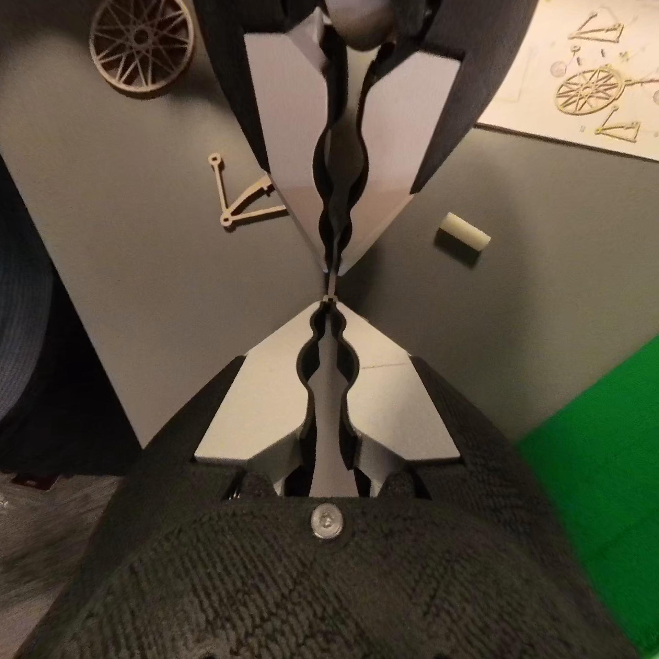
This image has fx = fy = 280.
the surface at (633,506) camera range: 9.2 centimetres
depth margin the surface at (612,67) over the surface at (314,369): 4.7 centimetres
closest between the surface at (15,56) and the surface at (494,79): the surface at (494,79)
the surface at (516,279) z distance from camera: 16.3 centimetres
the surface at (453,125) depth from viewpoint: 9.1 centimetres
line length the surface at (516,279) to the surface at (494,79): 11.3 centimetres
